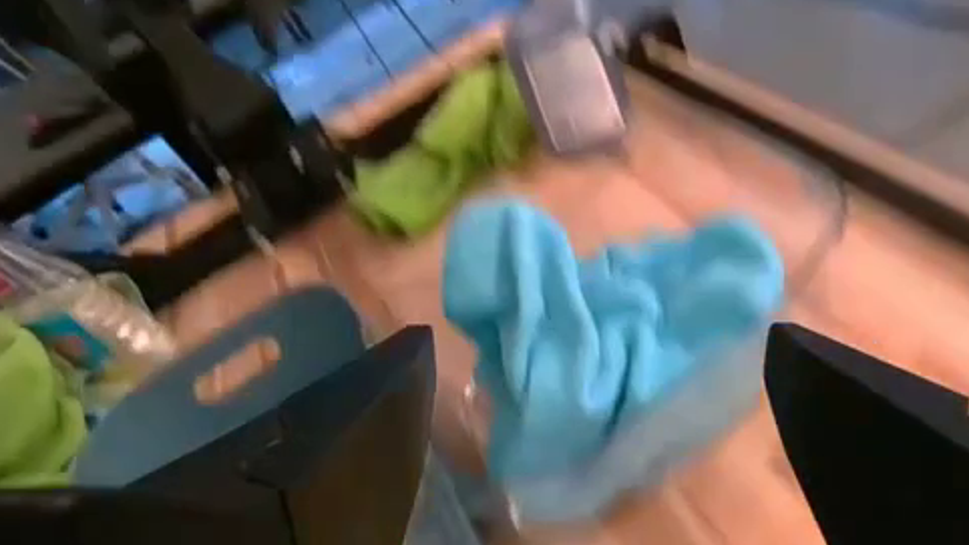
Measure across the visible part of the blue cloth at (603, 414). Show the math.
Physical size ≈ 15.7 cm
Opposite edges: (597, 506), (616, 247)
Size in pixels = sqrt((616 - 597)^2 + (506 - 247)^2) = 260 px
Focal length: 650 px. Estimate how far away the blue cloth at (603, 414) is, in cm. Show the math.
Depth = focal length * physical size / size in pixels = 650 * 15.7 / 260 = 39.2 cm
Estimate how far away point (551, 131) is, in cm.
60.4
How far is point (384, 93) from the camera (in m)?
0.861
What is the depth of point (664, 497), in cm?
36.6
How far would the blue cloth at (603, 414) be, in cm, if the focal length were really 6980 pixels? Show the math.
Depth = focal length * physical size / size in pixels = 6980 * 15.7 / 260 = 421.5 cm
